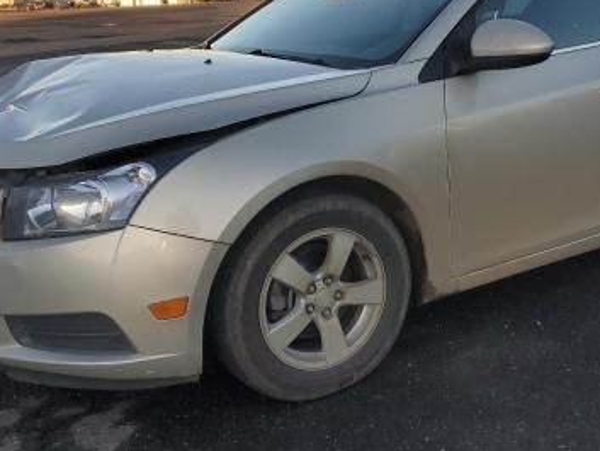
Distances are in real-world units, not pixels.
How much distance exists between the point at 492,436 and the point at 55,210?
1573 millimetres

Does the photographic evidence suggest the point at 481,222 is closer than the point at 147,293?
No

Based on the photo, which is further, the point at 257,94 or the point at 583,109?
the point at 583,109

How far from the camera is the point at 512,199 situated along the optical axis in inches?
132

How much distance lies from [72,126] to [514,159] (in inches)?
65.0

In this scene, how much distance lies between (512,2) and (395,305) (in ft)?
4.48

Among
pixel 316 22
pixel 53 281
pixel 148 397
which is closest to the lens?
pixel 53 281

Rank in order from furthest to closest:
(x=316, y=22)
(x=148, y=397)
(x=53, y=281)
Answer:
1. (x=316, y=22)
2. (x=148, y=397)
3. (x=53, y=281)

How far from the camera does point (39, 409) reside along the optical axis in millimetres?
3213

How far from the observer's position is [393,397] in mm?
3119

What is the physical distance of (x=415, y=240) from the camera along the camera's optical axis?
3.23 m

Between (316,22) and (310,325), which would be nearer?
(310,325)

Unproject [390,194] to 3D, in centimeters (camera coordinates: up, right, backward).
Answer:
(11, 33, -311)

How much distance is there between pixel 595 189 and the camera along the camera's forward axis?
3.58 metres

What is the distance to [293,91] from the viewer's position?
9.72 ft

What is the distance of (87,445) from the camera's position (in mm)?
2952

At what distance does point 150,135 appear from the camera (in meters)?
2.72

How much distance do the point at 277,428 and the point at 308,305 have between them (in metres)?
0.42

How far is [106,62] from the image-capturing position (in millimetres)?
3651

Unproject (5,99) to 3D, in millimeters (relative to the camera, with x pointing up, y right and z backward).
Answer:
(496, -1142, -3460)

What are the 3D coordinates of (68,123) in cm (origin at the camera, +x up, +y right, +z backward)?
(33, -74, -284)

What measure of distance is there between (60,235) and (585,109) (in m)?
2.14

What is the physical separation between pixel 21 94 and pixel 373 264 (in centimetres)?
153
